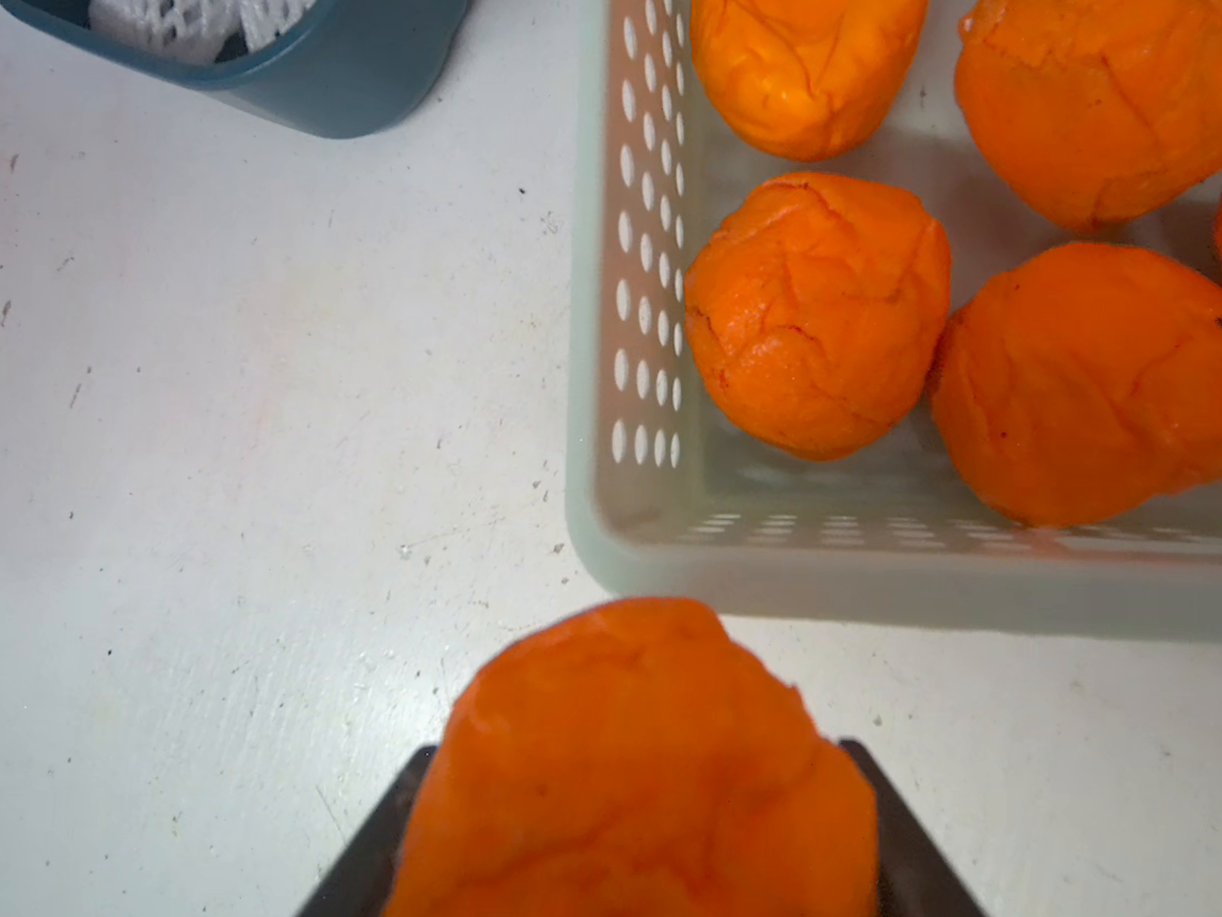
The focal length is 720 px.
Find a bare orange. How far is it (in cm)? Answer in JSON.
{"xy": [631, 822], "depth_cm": 6.2}
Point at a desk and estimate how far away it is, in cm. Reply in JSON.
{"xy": [100, 400], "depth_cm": 28.7}
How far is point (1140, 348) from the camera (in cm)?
14.6
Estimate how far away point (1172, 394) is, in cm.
14.3
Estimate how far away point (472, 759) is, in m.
0.066
